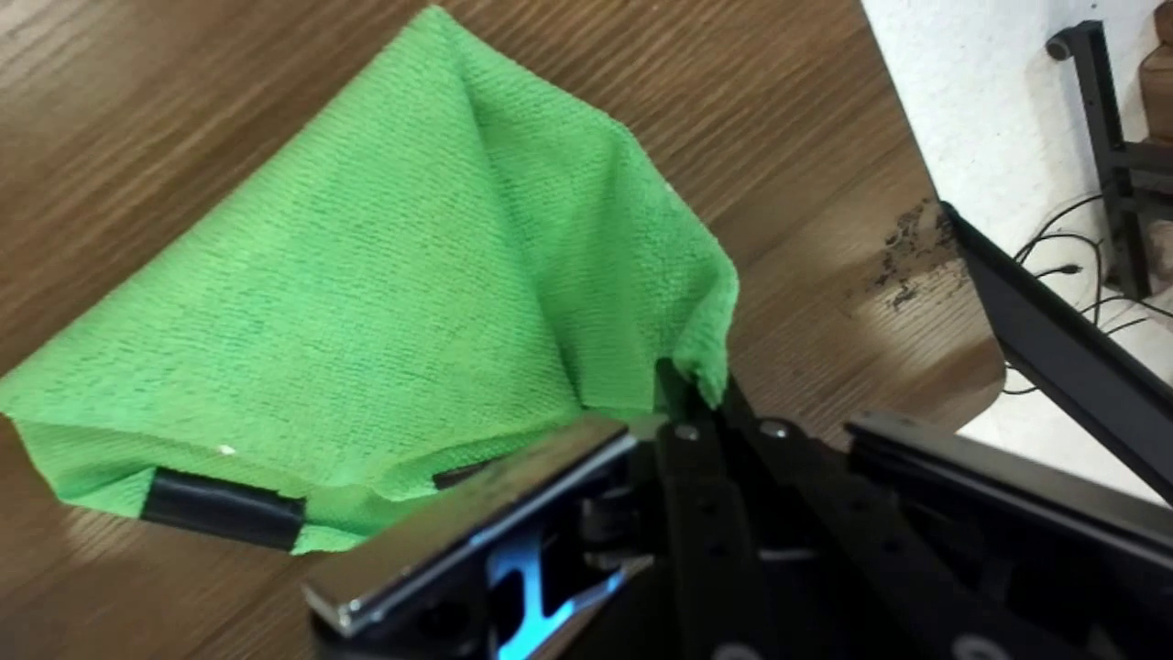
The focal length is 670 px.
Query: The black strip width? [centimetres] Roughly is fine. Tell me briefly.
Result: Around 2 cm, I'd say.
